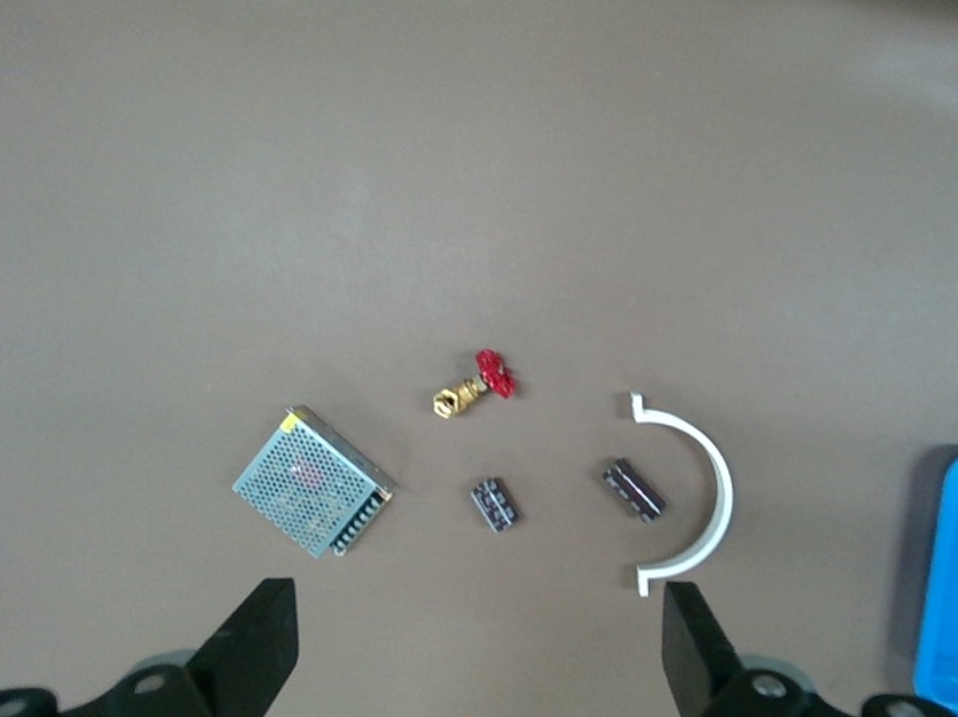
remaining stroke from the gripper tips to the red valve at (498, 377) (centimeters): 41.6
